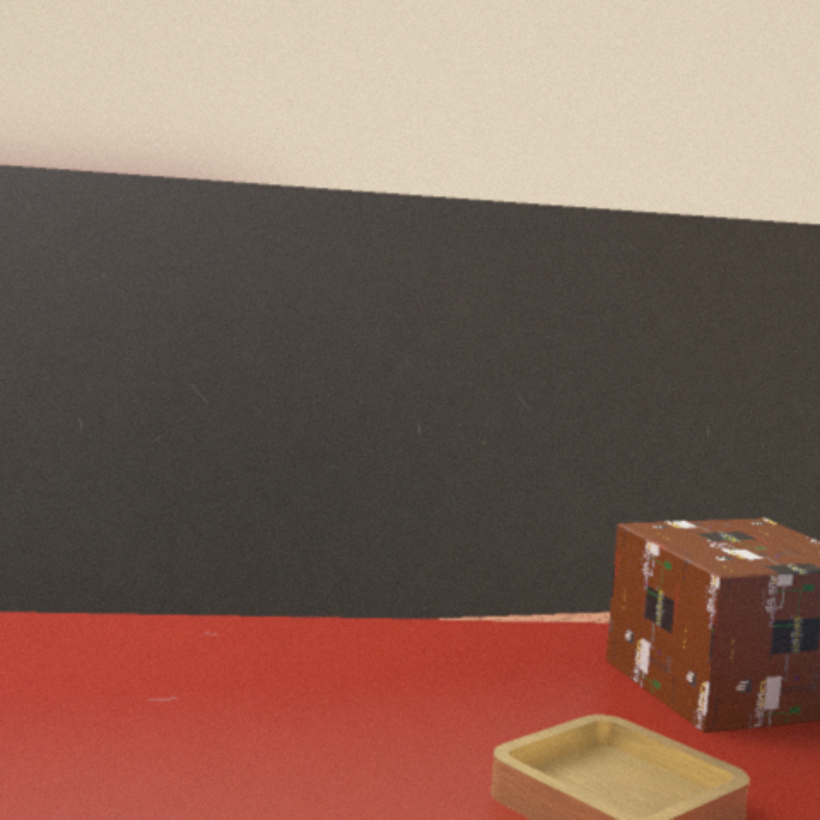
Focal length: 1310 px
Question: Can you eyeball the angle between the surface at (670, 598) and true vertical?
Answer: approx. 0°

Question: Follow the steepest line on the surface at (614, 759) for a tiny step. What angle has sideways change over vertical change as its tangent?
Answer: approx. 89°

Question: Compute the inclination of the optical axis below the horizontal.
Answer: approx. 9°

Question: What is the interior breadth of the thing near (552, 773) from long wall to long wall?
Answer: approx. 2 inches

